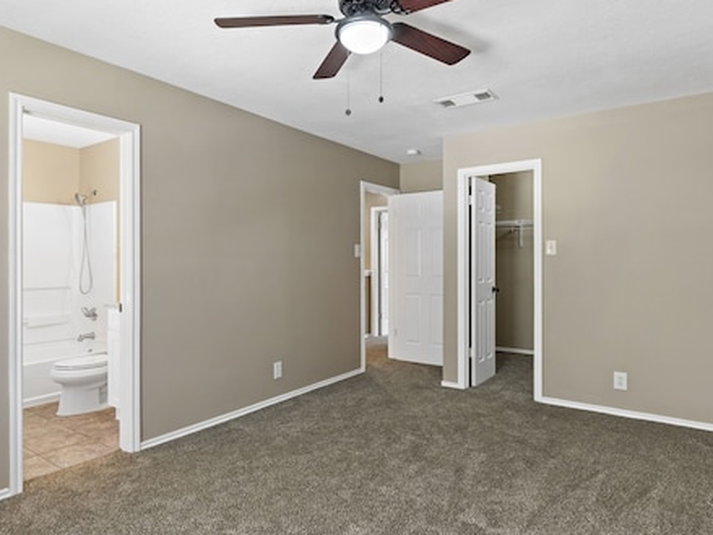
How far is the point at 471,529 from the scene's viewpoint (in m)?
2.37

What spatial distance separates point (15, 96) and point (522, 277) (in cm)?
589

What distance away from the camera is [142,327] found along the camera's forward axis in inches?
126

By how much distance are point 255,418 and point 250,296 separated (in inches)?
37.1

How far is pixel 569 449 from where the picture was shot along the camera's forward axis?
3.39 metres

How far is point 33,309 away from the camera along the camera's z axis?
4723 millimetres

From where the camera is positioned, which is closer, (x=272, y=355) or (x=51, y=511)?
(x=51, y=511)

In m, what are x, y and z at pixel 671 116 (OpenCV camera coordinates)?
(2.28, -1.10, 3.96)

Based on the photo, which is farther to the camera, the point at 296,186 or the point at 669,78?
the point at 296,186

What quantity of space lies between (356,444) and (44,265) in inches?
140

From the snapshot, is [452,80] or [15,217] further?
[452,80]

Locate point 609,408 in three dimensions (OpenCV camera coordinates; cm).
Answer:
(197, 111, 421)

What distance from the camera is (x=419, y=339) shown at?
604 centimetres

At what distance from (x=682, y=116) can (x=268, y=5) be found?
3.14 meters

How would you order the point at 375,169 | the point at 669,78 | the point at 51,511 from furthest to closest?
1. the point at 375,169
2. the point at 669,78
3. the point at 51,511

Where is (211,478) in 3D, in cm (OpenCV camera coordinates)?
(-81, 118, 280)

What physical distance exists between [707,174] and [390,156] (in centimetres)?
301

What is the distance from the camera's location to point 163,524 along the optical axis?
2.31m

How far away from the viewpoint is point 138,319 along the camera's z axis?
317 cm

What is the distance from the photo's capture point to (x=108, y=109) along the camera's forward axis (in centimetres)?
300

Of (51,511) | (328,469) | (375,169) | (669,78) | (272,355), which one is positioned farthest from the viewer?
(375,169)

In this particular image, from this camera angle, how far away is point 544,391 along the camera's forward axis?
447 cm

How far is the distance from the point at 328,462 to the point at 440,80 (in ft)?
8.36
